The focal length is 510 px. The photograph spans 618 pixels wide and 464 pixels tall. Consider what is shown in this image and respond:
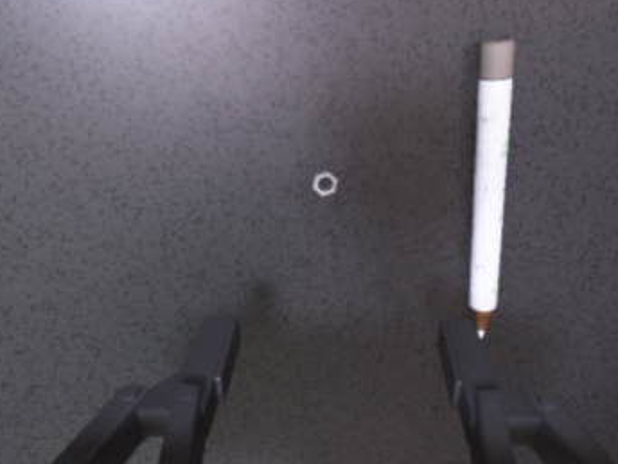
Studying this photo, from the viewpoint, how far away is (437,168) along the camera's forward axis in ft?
0.75

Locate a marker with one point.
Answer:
(489,173)

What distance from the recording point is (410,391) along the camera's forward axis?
0.933 ft

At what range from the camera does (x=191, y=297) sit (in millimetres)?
239

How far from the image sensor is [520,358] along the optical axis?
287mm

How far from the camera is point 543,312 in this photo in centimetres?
27.4

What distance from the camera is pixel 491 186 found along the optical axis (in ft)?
0.73

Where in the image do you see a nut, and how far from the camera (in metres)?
[324,189], 0.222 metres

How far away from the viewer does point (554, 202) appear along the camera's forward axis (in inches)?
9.66

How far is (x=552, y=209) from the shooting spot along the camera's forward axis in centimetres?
24.7
